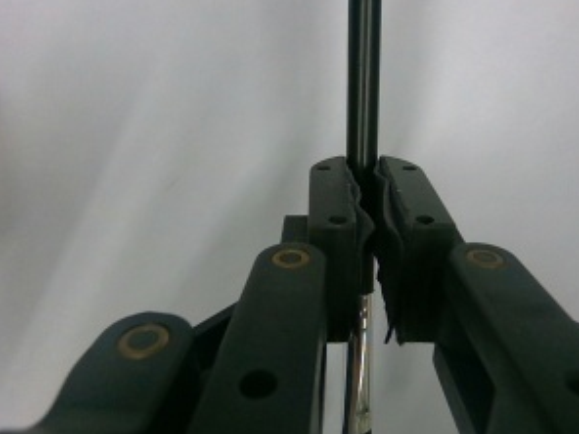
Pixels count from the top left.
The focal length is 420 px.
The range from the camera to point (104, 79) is 136 millimeters.
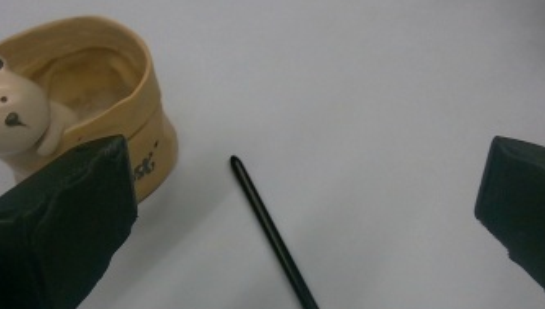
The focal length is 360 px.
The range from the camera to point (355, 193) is 216 millimeters.
